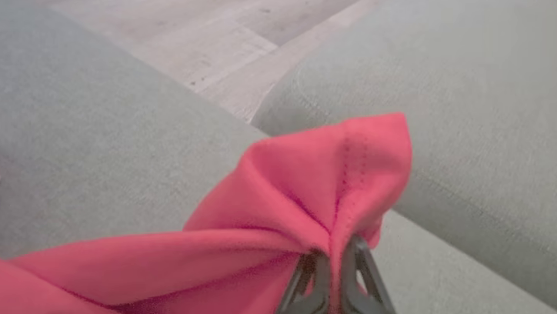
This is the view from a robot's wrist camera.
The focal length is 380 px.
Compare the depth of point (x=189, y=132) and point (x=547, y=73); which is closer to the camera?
Point (x=189, y=132)

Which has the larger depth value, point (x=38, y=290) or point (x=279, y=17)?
Point (x=279, y=17)

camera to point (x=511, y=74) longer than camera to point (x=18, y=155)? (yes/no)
Yes

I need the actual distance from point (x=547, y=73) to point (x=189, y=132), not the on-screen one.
About 602 mm

